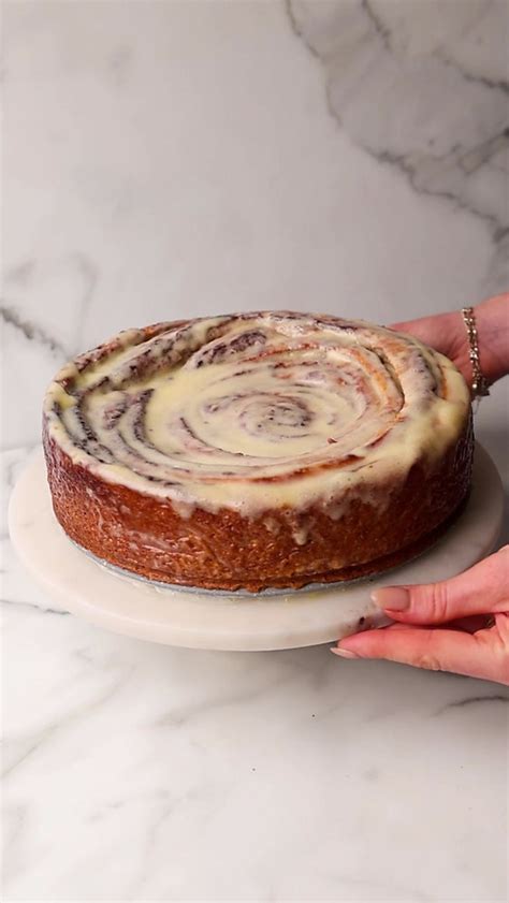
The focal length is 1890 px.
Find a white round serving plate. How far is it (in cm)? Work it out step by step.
Pixel: (232, 609)
Edges: (43, 583), (494, 544)
Span in the image = sqrt((494 - 43)^2 + (583 - 544)^2) = 453 px
Actual span: about 25.2 cm
Distance from the camera = focal length * actual span / span in the image = 1890 * 25.2 / 453 = 105.1 cm
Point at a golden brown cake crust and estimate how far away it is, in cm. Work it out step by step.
Pixel: (227, 476)
Edges: (46, 453), (471, 447)
Span in the image = sqrt((471 - 46)^2 + (453 - 447)^2) = 425 px
Actual span: about 24.3 cm
Distance from the camera = focal length * actual span / span in the image = 1890 * 24.3 / 425 = 108.1 cm
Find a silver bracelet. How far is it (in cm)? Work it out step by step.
Pixel: (474, 355)
Edges: (467, 307), (481, 396)
Span in the image = sqrt((481 - 467)^2 + (396 - 307)^2) = 90 px
Actual span: about 6.3 cm
Distance from the camera = focal length * actual span / span in the image = 1890 * 6.3 / 90 = 132.3 cm
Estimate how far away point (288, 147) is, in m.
1.500
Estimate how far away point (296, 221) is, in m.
1.518
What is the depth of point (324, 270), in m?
1.519
